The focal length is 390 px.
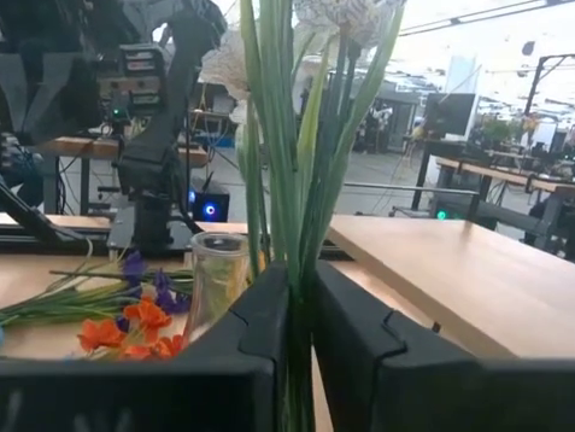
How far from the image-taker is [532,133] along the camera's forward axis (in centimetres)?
380.1

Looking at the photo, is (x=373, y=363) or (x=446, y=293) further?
(x=446, y=293)

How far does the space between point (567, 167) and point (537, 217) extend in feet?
1.735

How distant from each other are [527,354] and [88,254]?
0.526 metres

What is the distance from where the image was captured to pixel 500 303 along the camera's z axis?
0.244 meters

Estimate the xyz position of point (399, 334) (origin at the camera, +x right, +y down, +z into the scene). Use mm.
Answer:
(19, 20, 67)

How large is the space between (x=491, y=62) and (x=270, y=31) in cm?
487.9

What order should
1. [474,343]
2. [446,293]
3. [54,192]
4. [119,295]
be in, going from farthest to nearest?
[54,192], [119,295], [446,293], [474,343]

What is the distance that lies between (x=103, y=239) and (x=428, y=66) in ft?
15.262

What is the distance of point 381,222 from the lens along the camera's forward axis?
0.396 meters

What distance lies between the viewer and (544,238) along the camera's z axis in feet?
10.014

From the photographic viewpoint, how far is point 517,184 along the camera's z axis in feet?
10.761

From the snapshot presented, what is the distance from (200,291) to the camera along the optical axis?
0.922 ft

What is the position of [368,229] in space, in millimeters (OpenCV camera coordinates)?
(73, 13, 363)

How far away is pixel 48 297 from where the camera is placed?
0.393 m

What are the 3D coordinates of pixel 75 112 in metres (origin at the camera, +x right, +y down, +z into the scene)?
(-0.155, -0.075, 0.277)

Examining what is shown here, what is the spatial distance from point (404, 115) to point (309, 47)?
15.562ft

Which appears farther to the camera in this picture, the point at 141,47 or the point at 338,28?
the point at 141,47

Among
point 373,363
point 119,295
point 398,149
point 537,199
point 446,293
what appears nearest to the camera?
point 373,363

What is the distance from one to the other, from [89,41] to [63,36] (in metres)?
0.018

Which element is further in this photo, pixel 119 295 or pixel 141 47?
pixel 119 295

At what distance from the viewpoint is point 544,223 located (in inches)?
120.83

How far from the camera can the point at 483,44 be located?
422.6 centimetres
